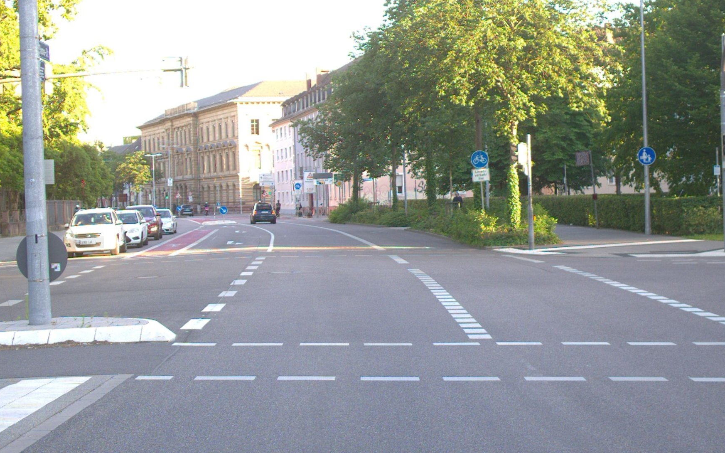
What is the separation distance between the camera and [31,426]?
9.53 m

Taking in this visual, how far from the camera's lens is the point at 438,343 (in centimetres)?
1548

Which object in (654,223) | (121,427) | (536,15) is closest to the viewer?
(121,427)

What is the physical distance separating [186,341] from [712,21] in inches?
1364

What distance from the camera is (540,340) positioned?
15.6m

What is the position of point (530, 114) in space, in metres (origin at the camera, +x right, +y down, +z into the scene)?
(5.15, -3.42, 43.56)

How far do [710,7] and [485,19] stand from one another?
31.1 ft

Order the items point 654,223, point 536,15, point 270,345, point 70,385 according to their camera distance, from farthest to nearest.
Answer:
point 654,223
point 536,15
point 270,345
point 70,385

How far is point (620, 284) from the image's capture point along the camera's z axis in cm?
2481

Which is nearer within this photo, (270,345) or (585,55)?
(270,345)

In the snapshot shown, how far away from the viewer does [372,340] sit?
15.7 meters

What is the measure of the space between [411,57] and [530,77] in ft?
12.3

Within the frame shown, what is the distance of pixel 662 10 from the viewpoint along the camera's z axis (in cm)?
5463

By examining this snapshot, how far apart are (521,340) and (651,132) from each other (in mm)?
32785

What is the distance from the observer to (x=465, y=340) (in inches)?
619

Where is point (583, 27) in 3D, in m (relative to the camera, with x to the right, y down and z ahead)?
(6.46, -5.79, 41.67)

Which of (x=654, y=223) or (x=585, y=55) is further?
(x=654, y=223)

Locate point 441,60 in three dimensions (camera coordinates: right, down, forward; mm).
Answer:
(2513, -5259, 45320)

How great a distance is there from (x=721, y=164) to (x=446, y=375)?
37500 mm

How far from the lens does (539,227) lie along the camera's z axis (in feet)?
144

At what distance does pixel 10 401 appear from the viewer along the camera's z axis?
1084 centimetres

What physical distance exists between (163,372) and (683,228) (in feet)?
117

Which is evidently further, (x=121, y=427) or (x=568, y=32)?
(x=568, y=32)
